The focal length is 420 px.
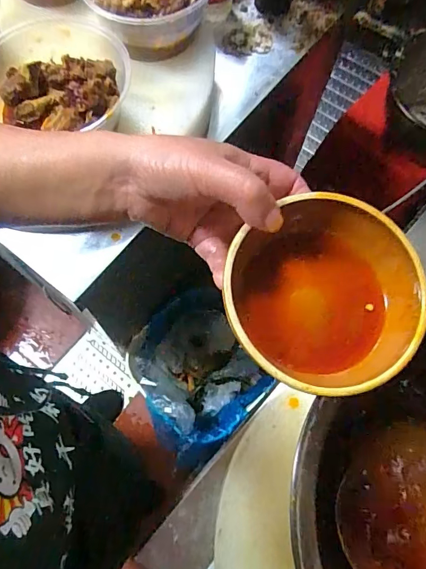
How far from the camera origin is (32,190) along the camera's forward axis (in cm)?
28.2

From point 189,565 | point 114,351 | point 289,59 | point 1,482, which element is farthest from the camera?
point 114,351

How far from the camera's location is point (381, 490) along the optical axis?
1.226 ft

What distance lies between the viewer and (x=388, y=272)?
269 millimetres

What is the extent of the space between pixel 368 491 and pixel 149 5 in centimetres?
58.1

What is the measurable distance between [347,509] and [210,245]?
25.8 cm

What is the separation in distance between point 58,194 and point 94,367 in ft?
3.488

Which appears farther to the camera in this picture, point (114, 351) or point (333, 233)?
point (114, 351)

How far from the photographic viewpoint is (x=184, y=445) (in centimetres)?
87.6

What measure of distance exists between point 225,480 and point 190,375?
0.548 meters

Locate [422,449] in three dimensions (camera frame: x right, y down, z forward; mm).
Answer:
(173, 139, 375)

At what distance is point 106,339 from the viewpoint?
1275mm

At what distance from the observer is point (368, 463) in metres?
0.384

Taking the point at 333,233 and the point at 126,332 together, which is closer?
the point at 333,233

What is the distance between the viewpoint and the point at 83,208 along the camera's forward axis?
28.0 centimetres

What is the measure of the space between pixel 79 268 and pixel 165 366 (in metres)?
0.487

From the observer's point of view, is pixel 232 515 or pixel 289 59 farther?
pixel 289 59

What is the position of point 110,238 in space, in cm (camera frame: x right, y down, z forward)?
(-13.7, -5.9, 54.1)

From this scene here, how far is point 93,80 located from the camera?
44.9 centimetres

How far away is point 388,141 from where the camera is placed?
1117mm

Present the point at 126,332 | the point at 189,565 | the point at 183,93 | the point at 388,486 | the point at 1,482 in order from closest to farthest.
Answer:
the point at 1,482, the point at 388,486, the point at 189,565, the point at 183,93, the point at 126,332

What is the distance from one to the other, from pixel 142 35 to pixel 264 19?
0.280 m

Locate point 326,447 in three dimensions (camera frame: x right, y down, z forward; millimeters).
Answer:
(99, 147, 394)
